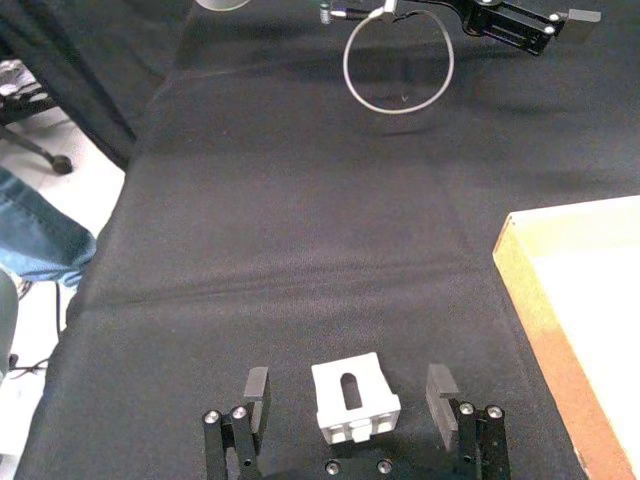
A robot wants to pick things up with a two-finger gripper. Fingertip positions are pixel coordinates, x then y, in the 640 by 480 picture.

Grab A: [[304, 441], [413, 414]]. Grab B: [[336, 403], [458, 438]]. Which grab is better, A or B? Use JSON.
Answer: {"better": "A", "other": "slips"}

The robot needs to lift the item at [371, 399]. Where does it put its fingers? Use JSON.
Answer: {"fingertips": [[272, 428], [437, 392]]}

